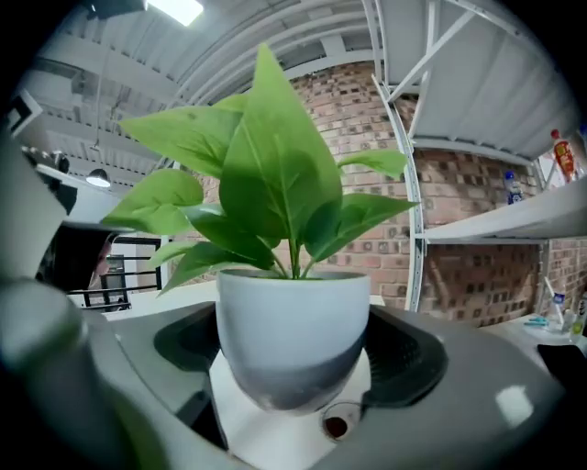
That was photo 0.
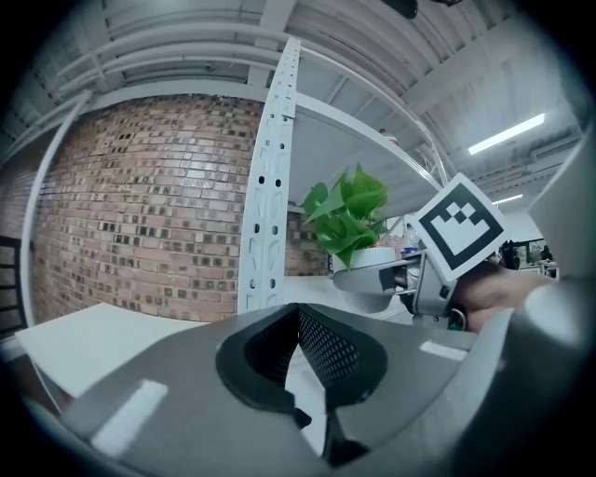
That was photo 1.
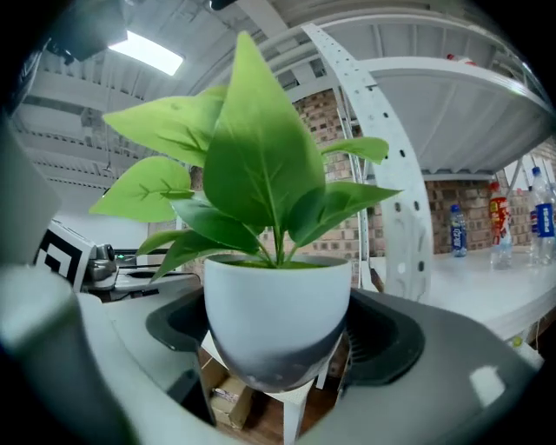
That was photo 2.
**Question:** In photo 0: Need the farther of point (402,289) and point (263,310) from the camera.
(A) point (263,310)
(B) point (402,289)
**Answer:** B

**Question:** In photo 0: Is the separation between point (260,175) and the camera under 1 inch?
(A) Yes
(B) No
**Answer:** B

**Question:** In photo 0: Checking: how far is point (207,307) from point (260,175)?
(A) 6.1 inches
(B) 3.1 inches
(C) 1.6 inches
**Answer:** B

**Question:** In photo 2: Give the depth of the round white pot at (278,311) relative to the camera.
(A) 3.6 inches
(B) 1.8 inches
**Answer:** B

